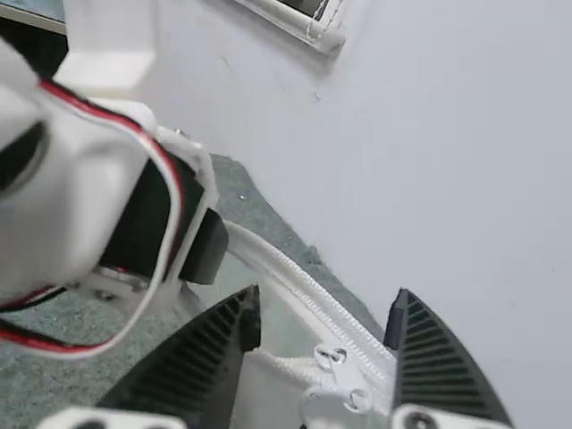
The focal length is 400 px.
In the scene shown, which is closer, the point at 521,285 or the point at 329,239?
the point at 521,285

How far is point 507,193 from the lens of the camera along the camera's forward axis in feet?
1.311

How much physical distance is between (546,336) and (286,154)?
38.5 centimetres

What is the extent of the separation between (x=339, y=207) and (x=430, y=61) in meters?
0.204

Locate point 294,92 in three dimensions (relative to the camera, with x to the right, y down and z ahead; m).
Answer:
(0.001, -0.175, 0.576)

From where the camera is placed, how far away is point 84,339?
303 millimetres

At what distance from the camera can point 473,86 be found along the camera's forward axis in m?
0.408

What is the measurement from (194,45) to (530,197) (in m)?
0.606

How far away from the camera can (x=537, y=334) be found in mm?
392

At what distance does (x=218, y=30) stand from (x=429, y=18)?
383 millimetres

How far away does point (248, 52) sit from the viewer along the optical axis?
2.082 ft

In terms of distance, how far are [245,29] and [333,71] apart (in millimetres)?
198

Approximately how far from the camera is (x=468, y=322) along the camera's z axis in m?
0.436

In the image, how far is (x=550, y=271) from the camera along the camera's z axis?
1.253 feet

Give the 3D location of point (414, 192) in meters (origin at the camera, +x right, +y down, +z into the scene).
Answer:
(0.139, -0.026, 0.468)

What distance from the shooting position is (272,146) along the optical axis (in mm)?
612

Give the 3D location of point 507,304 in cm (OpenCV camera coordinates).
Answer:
(21.6, 9.0, 40.9)

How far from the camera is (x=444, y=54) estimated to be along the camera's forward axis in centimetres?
42.5

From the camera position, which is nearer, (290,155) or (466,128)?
(466,128)

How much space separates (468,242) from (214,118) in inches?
18.90
